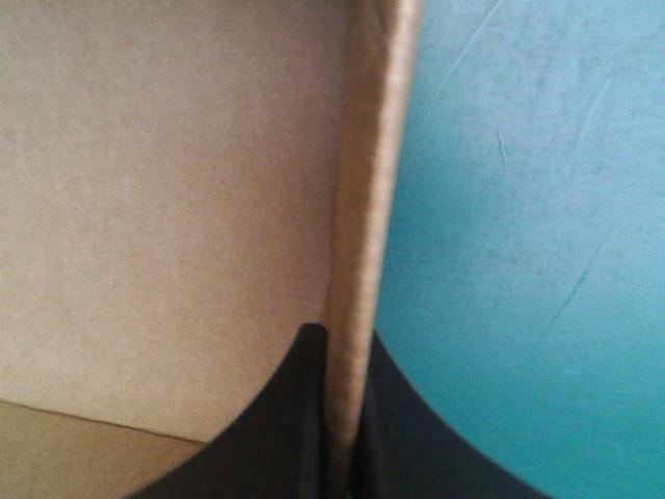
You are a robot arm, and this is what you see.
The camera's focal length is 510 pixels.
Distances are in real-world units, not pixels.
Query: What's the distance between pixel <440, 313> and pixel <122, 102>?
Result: Approximately 13.2 centimetres.
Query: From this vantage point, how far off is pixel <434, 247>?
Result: Looks like 18.0 centimetres.
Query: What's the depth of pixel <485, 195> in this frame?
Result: Around 17.3 centimetres.
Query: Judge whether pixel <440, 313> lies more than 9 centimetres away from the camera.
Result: yes
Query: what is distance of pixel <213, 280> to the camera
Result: 18.7 centimetres from the camera.
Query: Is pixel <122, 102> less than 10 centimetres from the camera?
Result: no
